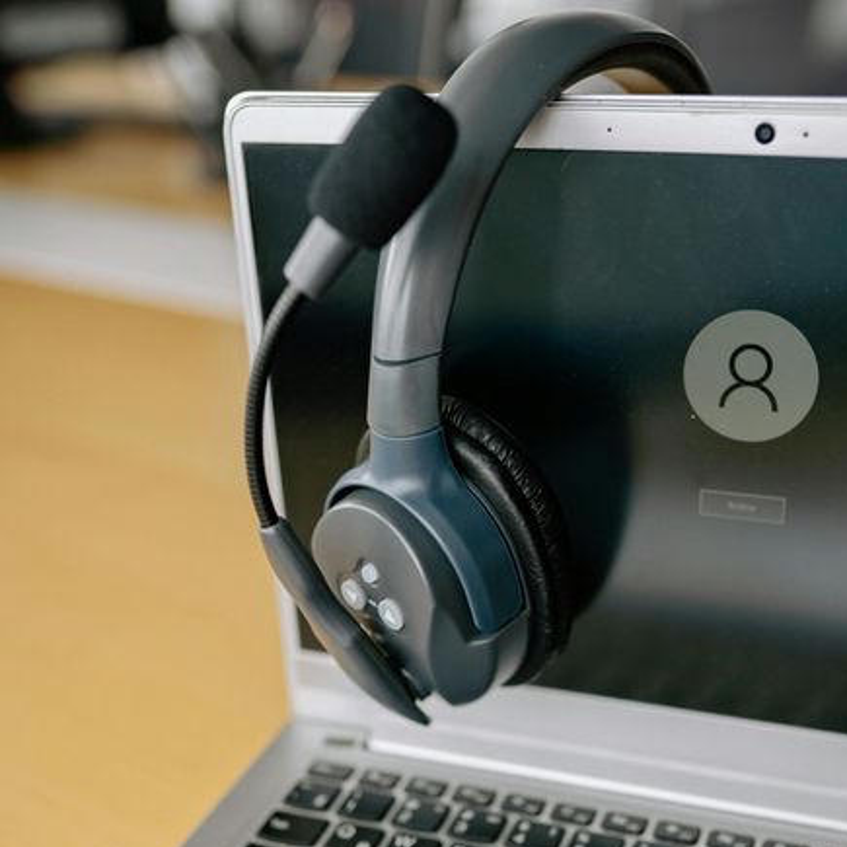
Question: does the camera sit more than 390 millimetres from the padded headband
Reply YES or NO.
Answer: YES

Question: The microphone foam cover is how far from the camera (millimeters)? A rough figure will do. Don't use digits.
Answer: four hundred eighty-two millimetres

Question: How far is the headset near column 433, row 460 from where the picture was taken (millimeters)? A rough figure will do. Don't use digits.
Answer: five hundred forty-three millimetres

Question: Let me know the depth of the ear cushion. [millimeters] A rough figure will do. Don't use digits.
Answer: five hundred fifty-eight millimetres

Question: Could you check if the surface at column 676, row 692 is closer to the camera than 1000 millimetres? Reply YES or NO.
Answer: YES

